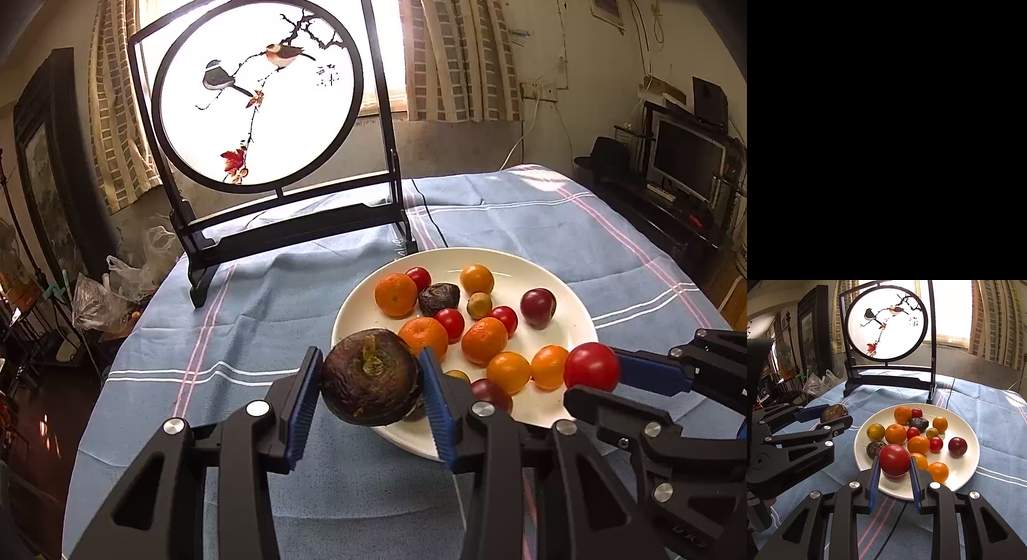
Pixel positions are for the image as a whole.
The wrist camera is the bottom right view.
1. Camera distance of the red tomato at pixel (894, 460)?
That's 4 inches.
2. Of the two, the blue-clothed desk at pixel (1002, 452) and the surface at (808, 376), which one is farther back?
The surface at (808, 376) is farther.
3. Is the surface at (848, 423) more in the foreground than the surface at (788, 460)? Yes or no?
no
